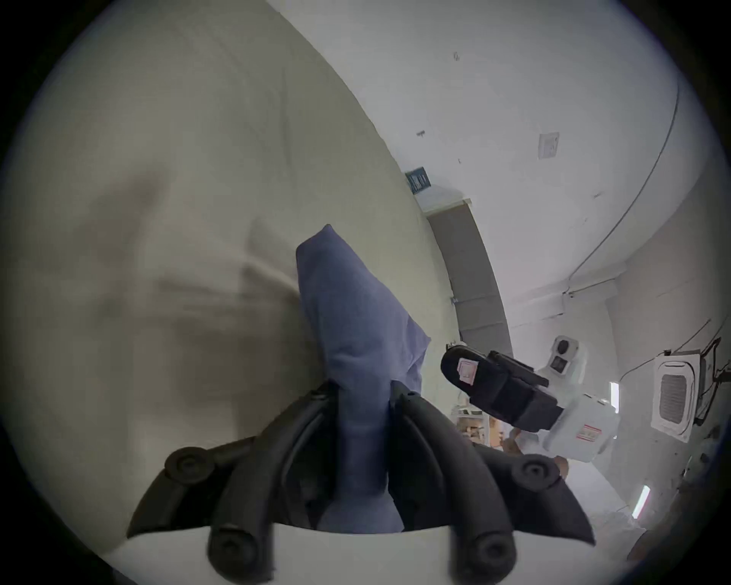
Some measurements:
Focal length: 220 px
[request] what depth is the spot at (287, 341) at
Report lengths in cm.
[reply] 13.3
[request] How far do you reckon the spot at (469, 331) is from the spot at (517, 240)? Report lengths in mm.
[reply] 1546
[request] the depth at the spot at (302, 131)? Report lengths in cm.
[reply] 20.6
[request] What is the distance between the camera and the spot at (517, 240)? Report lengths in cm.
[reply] 188.3
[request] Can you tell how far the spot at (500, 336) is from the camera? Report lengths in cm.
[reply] 98.1
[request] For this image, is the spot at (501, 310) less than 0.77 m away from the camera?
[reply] no
